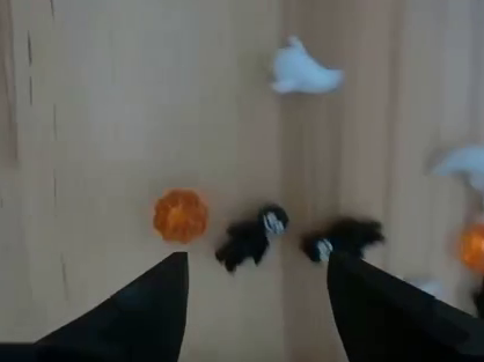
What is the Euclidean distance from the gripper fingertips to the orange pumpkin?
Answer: 56 mm.
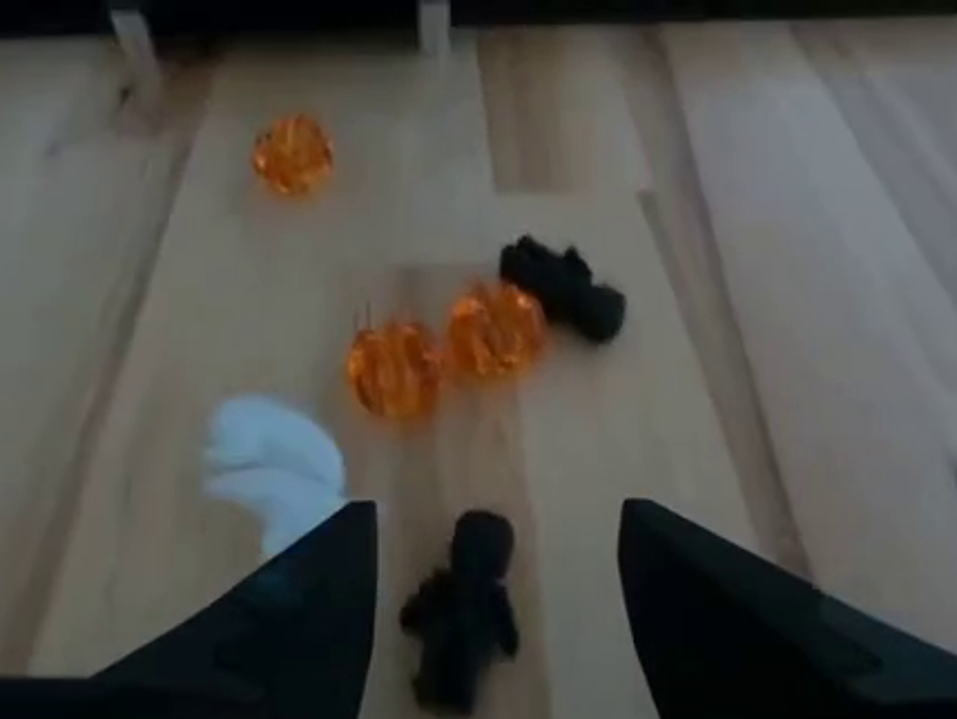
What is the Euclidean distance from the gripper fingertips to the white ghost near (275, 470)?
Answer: 55 mm.
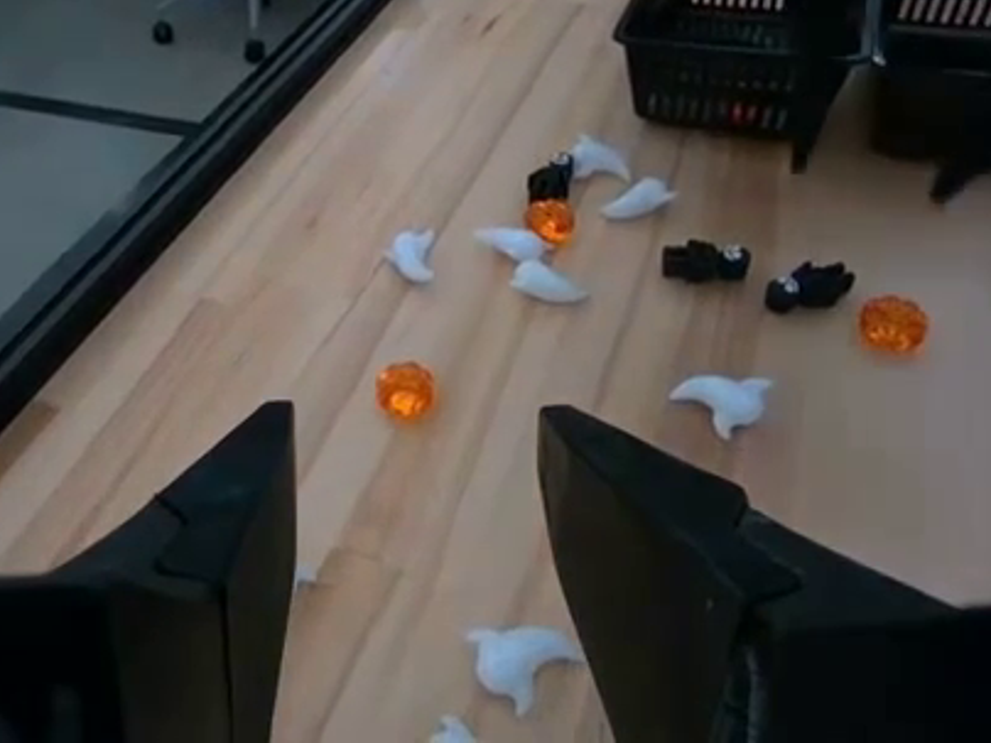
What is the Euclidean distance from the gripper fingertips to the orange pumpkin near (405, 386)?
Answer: 198 mm.
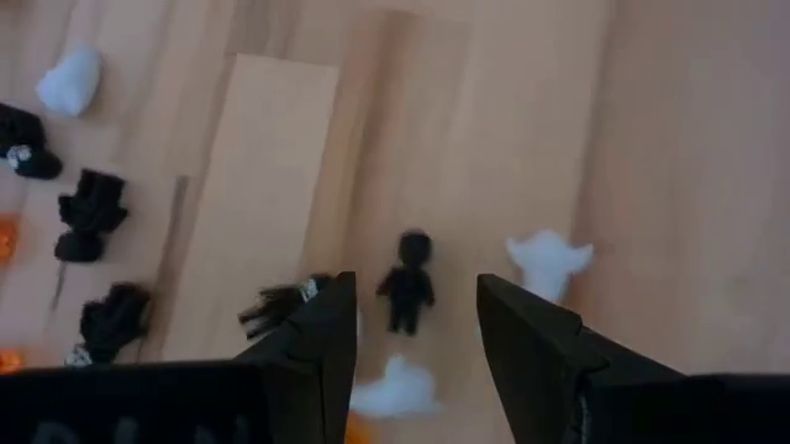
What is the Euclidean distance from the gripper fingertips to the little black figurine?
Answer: 27 mm.
